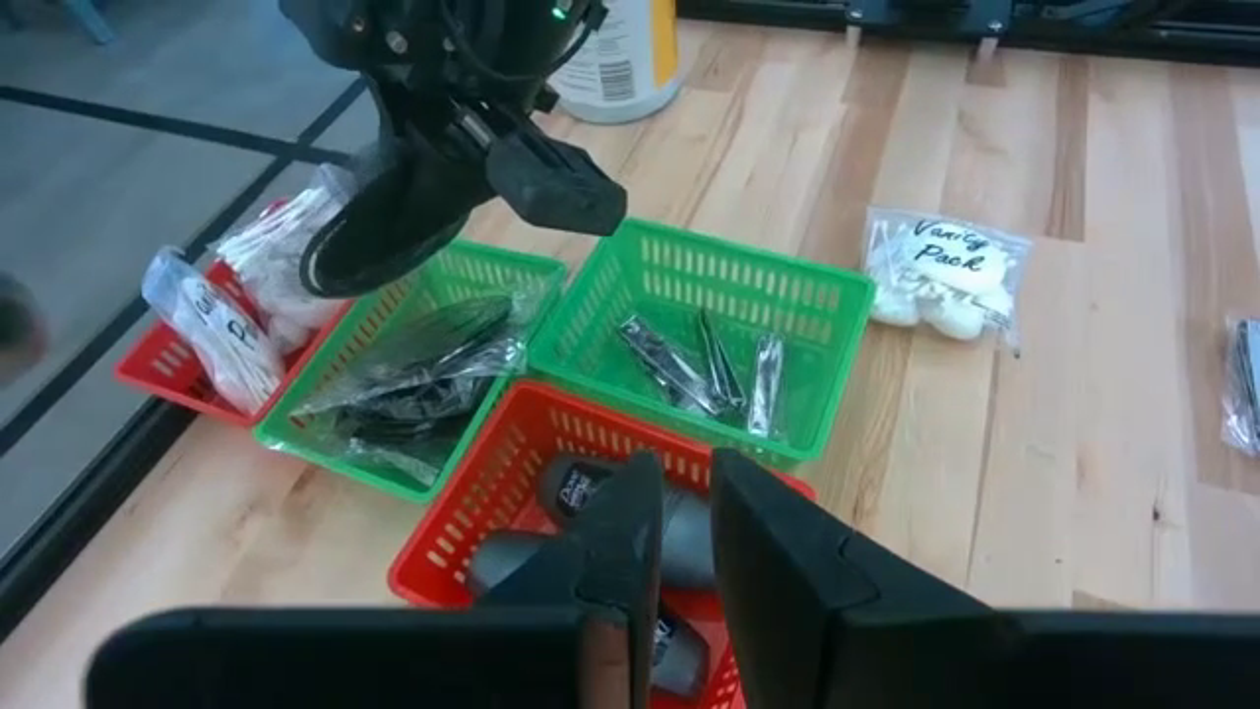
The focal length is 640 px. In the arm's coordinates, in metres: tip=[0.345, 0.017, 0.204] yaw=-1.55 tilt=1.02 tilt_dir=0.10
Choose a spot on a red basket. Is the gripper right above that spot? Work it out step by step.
Red basket: pixel (544, 424)
Spot straight below the gripper: (721, 705)
Error right in the picture ≈ -0.078 m
Error up in the picture ≈ 0.123 m
Picture right, in the arm's axes = (cos(yaw), sin(yaw)) = (cos(-1.55), sin(-1.55)) = (0.021, -1.000)
Picture up, in the arm's axes = (-sin(yaw), cos(yaw)) = (1.000, 0.021)
Move = error right · picture right + error up · picture up = -0.078 · (0.021, -1.000) + 0.123 · (1.000, 0.021) = (0.121, 0.081) m
New position = tip + move = (0.345, 0.017) + (0.121, 0.081) = (0.466, 0.098) m
Length of the move = √(0.121² + 0.081²) = 0.146 m
Lined up (within 0.02 m)? 0.146 ≥ 0.02, so no
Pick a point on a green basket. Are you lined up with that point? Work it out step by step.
Green basket: pixel (662, 272)
Spot straight below the gripper: (721, 705)
Error right in the picture ≈ -0.015 m
Error up in the picture ≈ 0.227 m
Picture right, in the arm's axes = (cos(yaw), sin(yaw)) = (cos(-1.55), sin(-1.55)) = (0.021, -1.000)
Picture up, in the arm's axes = (-sin(yaw), cos(yaw)) = (1.000, 0.021)
Move = error right · picture right + error up · picture up = -0.015 · (0.021, -1.000) + 0.227 · (1.000, 0.021) = (0.227, 0.020) m
New position = tip + move = (0.345, 0.017) + (0.227, 0.020) = (0.572, 0.037) m
Length of the move = √(0.227² + 0.020²) = 0.228 m
Lined up (within 0.02 m)? 0.228 ≥ 0.02, so no
